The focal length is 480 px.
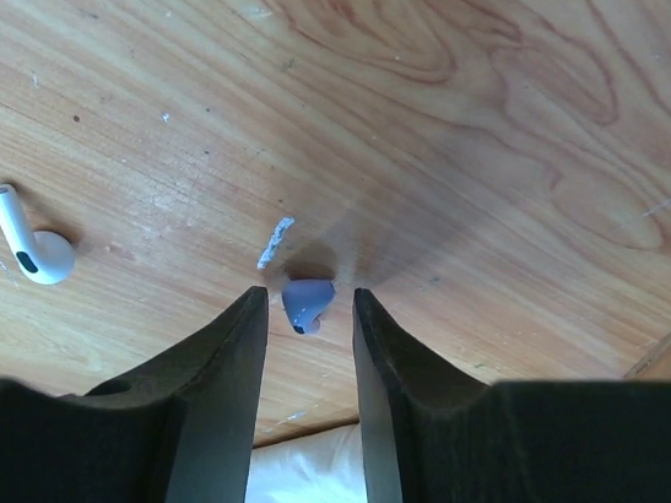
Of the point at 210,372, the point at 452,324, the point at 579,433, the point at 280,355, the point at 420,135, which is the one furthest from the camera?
the point at 280,355

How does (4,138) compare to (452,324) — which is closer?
(4,138)

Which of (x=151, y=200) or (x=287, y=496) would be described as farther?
(x=287, y=496)

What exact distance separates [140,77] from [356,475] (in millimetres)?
200

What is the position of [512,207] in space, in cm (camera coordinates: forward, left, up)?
(12.3, -4.5, 1.1)

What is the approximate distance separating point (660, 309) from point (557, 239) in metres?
0.058

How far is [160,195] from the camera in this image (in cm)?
12.3

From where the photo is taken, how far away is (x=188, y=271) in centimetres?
15.1

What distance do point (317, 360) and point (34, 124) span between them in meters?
0.132

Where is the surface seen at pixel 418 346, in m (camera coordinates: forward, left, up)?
(0.098, -0.017, -0.019)

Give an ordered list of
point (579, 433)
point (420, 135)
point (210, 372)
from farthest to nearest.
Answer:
point (420, 135) > point (210, 372) > point (579, 433)

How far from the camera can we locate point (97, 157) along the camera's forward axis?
0.372 ft

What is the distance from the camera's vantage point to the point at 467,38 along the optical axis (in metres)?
0.087

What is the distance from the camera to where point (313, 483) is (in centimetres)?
25.2

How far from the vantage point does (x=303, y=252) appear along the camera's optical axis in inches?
5.54

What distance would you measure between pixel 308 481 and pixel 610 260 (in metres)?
0.190

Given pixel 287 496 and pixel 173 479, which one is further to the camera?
pixel 287 496

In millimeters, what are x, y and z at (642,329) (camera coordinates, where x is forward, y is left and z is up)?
(170, -109, -28)

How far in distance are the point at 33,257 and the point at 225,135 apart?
0.213 ft

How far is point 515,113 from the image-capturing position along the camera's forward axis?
10.0 cm

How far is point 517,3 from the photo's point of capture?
82 mm

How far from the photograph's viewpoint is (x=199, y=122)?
105mm

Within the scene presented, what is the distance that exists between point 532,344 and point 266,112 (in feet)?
0.446
